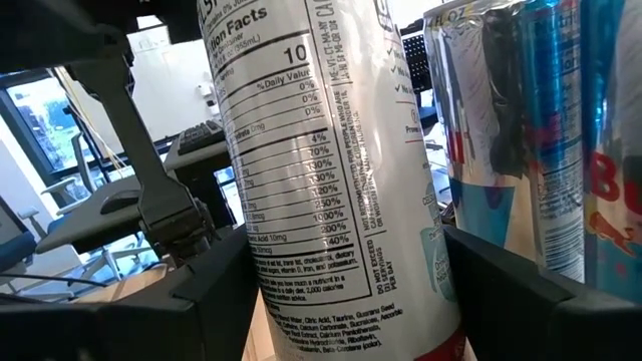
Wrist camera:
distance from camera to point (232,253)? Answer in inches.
3.1 in
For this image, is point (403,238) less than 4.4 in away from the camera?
Yes
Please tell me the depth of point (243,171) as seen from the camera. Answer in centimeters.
8.7 cm
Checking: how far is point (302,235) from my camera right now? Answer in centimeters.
7.7 cm
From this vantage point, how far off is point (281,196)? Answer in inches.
3.1 in
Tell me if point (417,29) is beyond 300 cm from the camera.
No
